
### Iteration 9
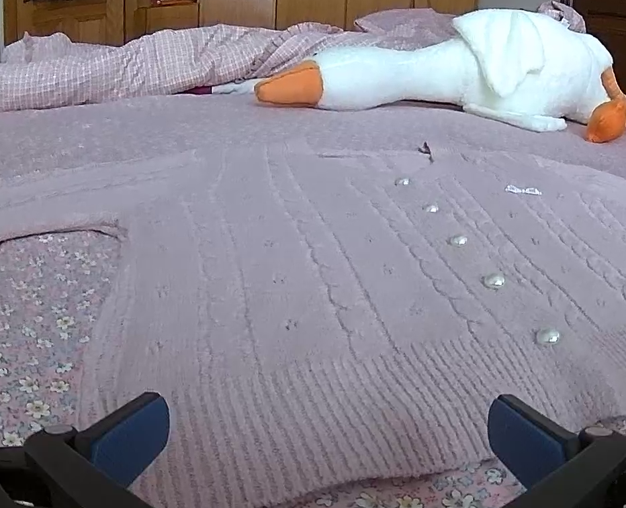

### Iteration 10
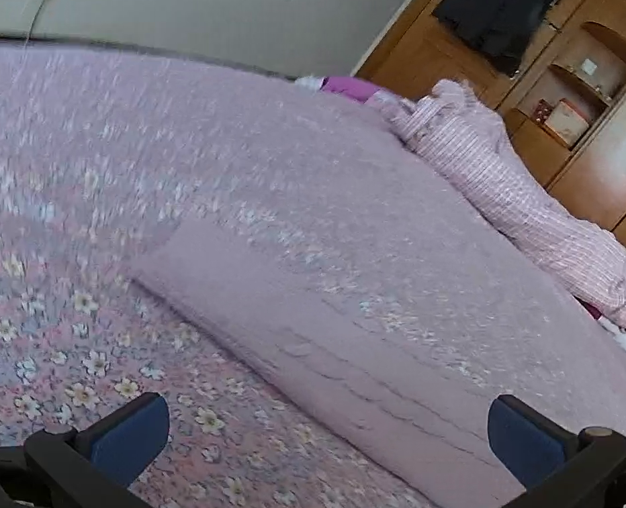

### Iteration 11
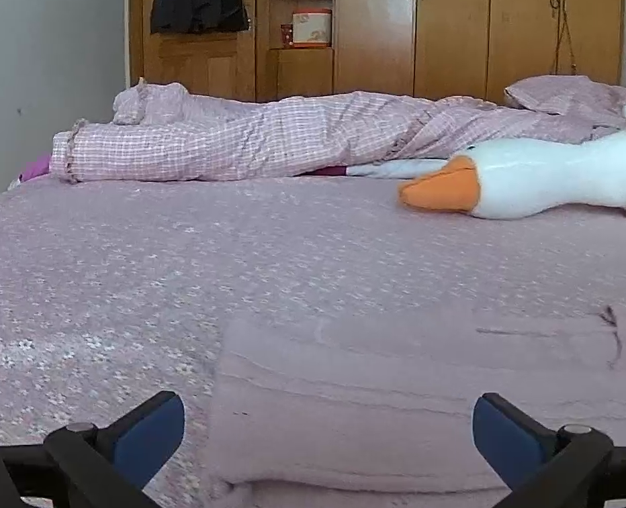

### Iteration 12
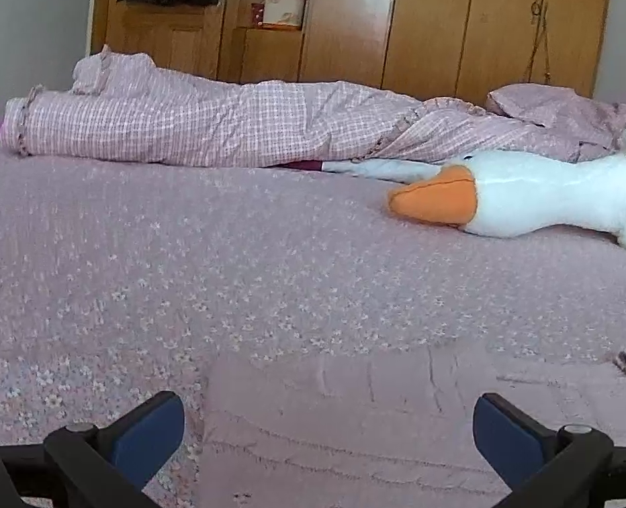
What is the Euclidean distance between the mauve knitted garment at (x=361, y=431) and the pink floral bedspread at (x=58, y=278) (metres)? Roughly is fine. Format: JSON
{"answer_m": 0.31}
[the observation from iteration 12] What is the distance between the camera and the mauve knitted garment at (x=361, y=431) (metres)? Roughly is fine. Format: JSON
{"answer_m": 0.29}
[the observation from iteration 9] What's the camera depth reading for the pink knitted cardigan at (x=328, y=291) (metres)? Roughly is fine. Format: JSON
{"answer_m": 0.31}
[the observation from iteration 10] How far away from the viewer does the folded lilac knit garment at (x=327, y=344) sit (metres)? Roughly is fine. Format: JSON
{"answer_m": 0.31}
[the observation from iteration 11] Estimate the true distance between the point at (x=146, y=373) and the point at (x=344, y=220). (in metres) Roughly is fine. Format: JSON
{"answer_m": 0.41}
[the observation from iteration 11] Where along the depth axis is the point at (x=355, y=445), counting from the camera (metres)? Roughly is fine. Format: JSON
{"answer_m": 0.29}
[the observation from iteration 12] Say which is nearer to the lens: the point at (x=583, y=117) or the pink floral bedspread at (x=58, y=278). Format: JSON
{"answer": "pink floral bedspread at (x=58, y=278)"}
